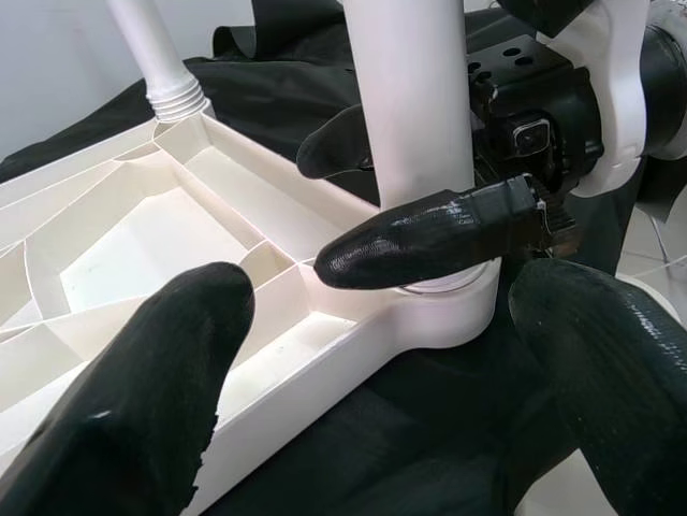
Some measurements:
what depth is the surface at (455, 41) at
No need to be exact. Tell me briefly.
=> I'd estimate 13 cm.
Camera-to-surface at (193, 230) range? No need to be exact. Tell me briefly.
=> The depth is 27 cm.
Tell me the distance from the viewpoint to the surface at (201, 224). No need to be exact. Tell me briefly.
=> It's roughly 27 cm from the lens.
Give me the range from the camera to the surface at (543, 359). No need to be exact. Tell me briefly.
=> Estimated at 9 cm.
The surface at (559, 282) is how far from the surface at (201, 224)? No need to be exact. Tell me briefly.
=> Just about 23 cm.
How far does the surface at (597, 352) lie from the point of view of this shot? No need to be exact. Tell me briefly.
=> Looks like 7 cm.
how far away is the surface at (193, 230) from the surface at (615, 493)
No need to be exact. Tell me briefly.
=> Estimated: 25 cm.
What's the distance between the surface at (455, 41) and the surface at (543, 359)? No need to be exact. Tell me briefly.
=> I'd say 9 cm.
